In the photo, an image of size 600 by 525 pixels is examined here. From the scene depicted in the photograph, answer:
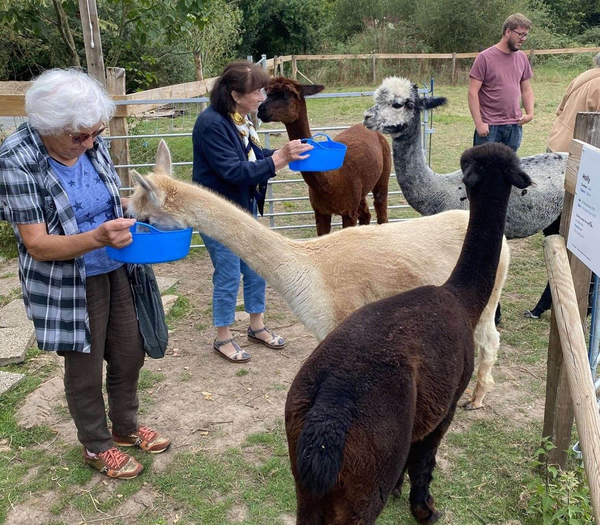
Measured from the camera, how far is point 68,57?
1534cm

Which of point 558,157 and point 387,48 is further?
point 387,48

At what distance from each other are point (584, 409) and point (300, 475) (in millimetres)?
1031

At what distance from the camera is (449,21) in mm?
25547

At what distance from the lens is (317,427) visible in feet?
5.36

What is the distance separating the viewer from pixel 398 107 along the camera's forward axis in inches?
188

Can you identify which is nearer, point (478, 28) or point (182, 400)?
point (182, 400)

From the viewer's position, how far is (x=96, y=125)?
87.9 inches

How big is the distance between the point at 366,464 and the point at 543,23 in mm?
31730

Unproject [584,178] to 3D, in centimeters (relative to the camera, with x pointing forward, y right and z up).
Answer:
(202, 113, 33)

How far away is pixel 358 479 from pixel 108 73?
5.79m

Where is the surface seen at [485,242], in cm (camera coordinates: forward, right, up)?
(243, 88, 10)

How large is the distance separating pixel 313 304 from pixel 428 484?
3.50 ft

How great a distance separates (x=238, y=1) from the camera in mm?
23516

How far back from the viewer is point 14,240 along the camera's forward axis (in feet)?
20.7

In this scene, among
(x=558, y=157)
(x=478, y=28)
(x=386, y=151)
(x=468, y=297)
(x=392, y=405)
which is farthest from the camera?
(x=478, y=28)

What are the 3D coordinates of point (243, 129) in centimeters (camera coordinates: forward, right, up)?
(349, -39, 91)

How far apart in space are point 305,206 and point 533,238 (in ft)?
10.6

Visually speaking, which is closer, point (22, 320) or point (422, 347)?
point (422, 347)

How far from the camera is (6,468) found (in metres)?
2.95

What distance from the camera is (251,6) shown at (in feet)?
82.2

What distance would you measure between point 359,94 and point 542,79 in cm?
1712

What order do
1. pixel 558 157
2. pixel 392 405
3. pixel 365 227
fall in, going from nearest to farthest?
1. pixel 392 405
2. pixel 365 227
3. pixel 558 157
